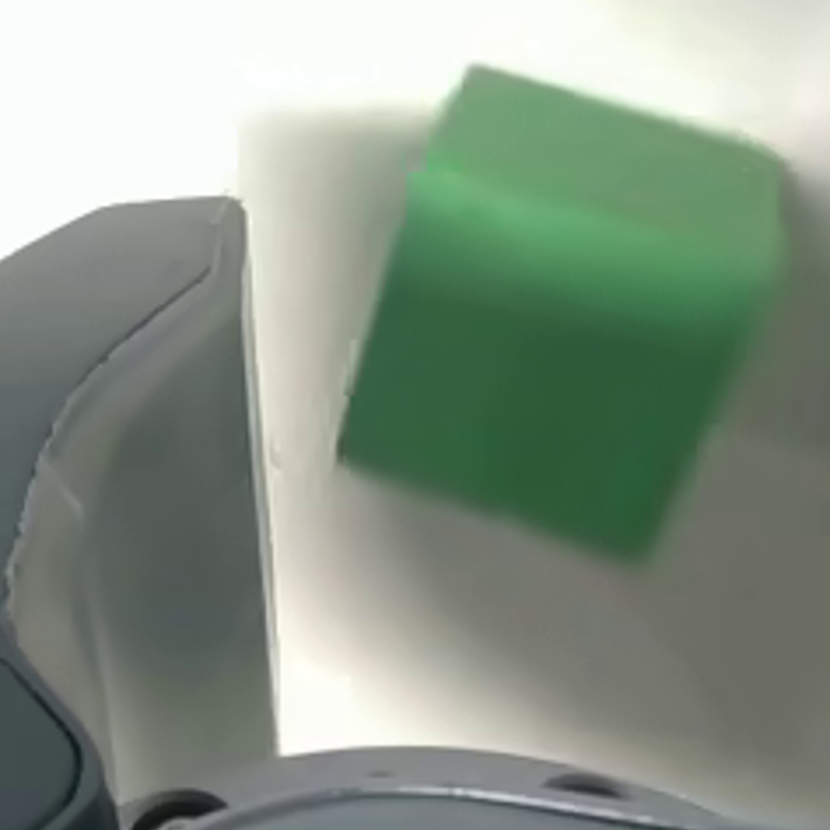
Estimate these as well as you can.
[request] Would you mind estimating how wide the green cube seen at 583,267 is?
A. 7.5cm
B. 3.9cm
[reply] B
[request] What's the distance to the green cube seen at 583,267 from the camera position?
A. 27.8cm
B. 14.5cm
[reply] B
